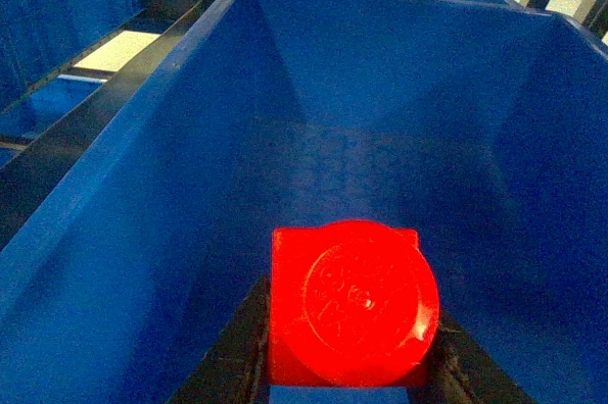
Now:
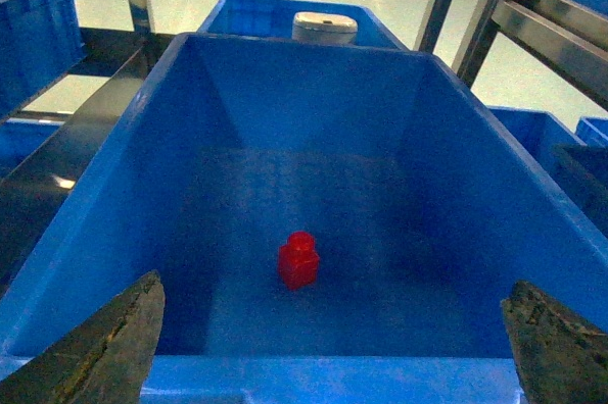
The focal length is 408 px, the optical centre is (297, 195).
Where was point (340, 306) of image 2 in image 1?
hidden
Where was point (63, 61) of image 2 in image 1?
[118, 15]
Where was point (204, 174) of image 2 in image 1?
[257, 152]
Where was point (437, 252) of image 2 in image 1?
[549, 279]
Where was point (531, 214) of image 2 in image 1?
out of view
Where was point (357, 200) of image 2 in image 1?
[441, 198]
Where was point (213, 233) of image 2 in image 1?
[261, 227]
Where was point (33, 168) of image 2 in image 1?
[65, 134]
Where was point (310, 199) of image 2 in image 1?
[382, 192]
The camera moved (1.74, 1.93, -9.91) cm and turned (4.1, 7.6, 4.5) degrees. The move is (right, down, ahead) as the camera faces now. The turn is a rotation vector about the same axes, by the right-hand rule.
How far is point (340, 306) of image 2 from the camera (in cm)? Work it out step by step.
Same point in image 1: hidden, so can't triangulate
Estimated depth ≈ 41.7 cm
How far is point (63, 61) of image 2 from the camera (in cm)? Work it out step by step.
Same point in image 1: (118, 15)
Lens distortion: small
Without the rotation = (118, 15) rotated by (-4.1, -7.6, -4.5) degrees = (42, 55)
Parallax in x = 42 − 63 = -21 px
Pixels from centre = 42 − 297 = -255 px
Depth = (focal length × move right − pixels from centre × move ahead) ÷ parallax = (408 × 1.74 − (-255) × (-9.91)) ÷ (-21) = (709.92 − 2527.05) ÷ (-21) = -1817.13 ÷ (-21) = 86.5 cm
